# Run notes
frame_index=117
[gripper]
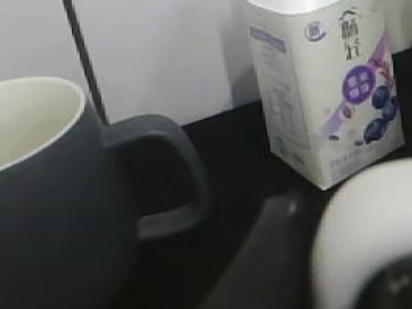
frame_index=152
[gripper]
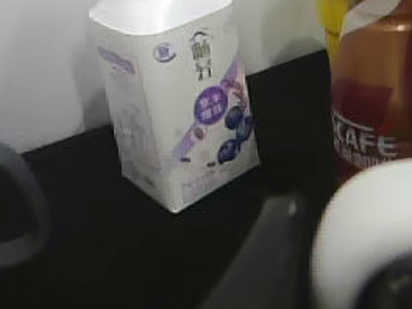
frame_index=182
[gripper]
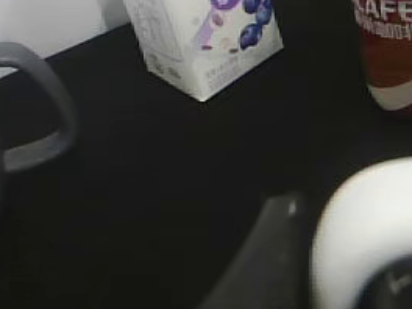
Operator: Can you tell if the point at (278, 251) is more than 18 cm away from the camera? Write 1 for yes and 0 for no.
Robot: 0
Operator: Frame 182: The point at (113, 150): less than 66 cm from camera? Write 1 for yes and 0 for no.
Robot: 1
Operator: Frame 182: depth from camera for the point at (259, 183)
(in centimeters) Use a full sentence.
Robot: Measured from the camera, the point at (259, 183) is 30.3 cm away.
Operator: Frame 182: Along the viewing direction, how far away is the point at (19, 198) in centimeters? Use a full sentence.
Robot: The distance from the camera to the point at (19, 198) is 33.9 cm.
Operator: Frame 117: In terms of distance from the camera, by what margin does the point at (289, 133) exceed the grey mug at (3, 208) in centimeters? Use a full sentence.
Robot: Measured from the camera, the point at (289, 133) sits behind the grey mug at (3, 208) by 8.1 cm.
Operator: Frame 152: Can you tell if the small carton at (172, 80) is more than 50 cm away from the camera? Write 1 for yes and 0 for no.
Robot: 0
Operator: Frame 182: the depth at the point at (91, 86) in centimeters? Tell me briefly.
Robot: The camera depth at the point at (91, 86) is 39.4 cm.
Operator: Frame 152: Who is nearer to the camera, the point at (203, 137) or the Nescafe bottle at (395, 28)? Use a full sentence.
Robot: Of the point at (203, 137) and the Nescafe bottle at (395, 28), the camera is closer to the Nescafe bottle at (395, 28).
